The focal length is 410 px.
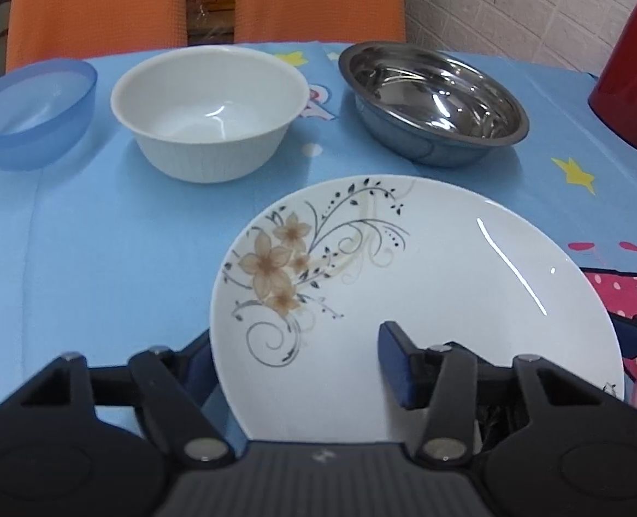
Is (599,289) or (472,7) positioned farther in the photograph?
(472,7)

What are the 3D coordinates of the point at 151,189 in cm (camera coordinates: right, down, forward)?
(-9.8, -3.9, 22.2)

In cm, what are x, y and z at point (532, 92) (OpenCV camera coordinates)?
(25.4, -19.4, 40.6)

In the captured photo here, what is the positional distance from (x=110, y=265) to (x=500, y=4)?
860mm

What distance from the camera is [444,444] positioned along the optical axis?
0.06 m

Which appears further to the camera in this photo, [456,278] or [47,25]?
[47,25]

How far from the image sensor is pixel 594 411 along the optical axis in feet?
0.21

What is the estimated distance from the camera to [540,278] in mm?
174

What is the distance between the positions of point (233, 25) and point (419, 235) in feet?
3.10

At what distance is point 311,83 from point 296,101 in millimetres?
113

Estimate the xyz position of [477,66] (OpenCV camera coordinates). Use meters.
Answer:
(0.190, -0.228, 0.420)

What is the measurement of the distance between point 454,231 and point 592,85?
537mm

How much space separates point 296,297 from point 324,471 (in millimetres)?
112

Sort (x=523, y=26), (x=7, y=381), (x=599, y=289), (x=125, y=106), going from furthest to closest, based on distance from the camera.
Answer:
(x=523, y=26) → (x=599, y=289) → (x=125, y=106) → (x=7, y=381)

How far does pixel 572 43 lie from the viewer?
536 millimetres

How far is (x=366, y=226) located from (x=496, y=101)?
190 mm

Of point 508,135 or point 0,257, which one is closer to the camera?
point 0,257

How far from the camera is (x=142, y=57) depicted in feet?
1.04

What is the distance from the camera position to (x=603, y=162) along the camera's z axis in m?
0.34

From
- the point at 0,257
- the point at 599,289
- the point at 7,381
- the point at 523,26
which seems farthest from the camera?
the point at 523,26

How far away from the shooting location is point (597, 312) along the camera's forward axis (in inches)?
5.99

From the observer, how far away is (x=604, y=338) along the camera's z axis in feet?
0.48

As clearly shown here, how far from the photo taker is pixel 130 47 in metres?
0.62
